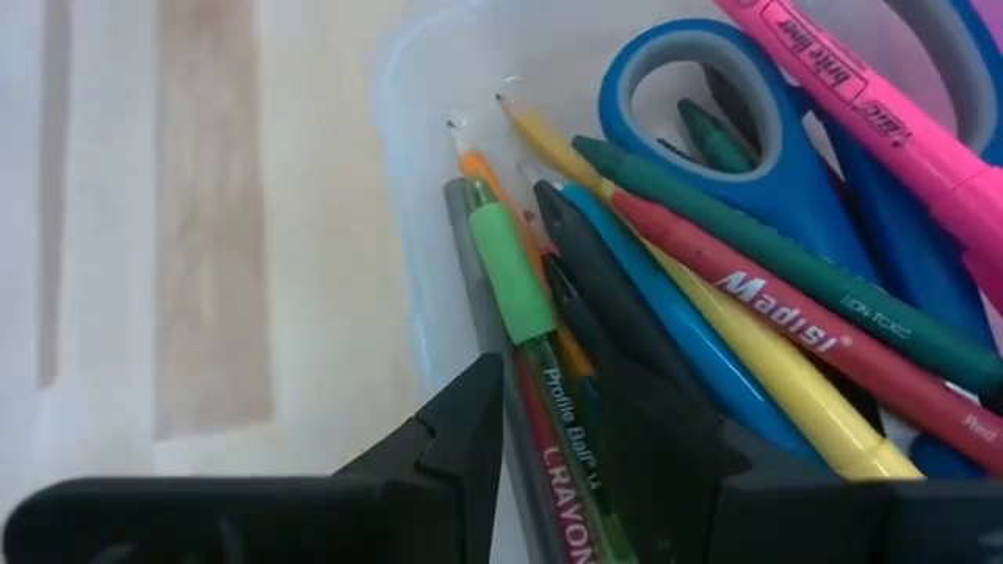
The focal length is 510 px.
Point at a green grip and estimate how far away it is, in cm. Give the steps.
Location: (524, 303)
Endpoints: (488, 204), (535, 337)
Size in pixels = √((535 − 488)² + (337 − 204)²) = 141 px
Real size ≈ 3.4 cm
Depth = focal length × real size / size in pixels = 510 × 3.4 / 141 = 12.3 cm
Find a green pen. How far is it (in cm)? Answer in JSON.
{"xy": [920, 337], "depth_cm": 8.9}
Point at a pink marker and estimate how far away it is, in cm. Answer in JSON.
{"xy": [956, 182], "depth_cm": 9.0}
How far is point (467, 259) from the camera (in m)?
0.141
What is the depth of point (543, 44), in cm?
15.3
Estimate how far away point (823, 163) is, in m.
0.106
